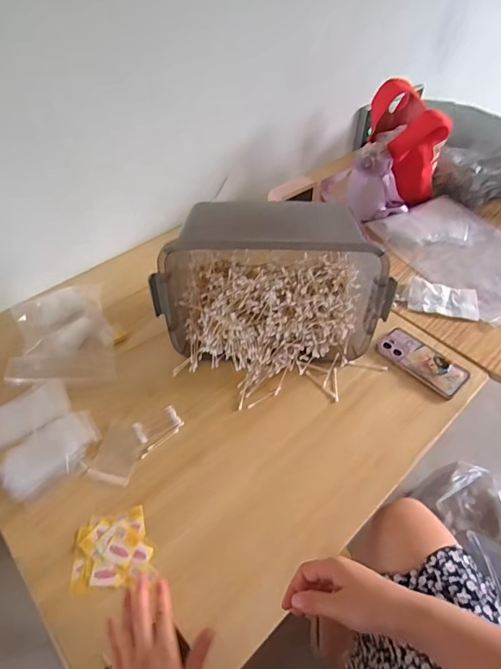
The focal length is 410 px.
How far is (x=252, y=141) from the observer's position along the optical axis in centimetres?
111.5

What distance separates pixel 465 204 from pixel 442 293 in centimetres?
38.6

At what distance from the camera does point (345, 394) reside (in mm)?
714

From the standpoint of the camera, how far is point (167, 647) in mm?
447

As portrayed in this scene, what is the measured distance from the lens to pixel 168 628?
1.519 ft

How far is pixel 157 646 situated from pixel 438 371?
1.943ft

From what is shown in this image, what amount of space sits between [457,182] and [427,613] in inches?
41.75

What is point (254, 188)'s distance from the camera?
3.837ft

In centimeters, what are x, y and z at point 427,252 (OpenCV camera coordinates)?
(43.5, -20.1, 100.6)

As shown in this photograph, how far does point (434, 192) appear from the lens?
1.148m

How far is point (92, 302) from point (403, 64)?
1570 millimetres

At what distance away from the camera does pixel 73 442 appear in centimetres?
64.6

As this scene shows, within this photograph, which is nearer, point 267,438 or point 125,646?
point 125,646

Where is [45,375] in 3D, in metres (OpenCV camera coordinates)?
(-0.352, 0.070, 0.703)

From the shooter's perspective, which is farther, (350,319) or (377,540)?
(350,319)

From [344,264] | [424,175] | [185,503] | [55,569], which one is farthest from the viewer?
[424,175]

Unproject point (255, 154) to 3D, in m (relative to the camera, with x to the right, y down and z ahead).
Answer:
(0.015, -0.500, 1.138)

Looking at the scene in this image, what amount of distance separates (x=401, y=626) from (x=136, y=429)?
0.459 metres

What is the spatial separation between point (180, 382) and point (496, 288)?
71.7 cm

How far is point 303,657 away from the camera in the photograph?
88.6 cm

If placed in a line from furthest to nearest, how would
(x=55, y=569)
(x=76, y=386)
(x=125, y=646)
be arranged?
(x=76, y=386) → (x=55, y=569) → (x=125, y=646)

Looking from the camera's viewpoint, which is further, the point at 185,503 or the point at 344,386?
the point at 344,386

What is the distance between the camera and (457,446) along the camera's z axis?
4.300 feet
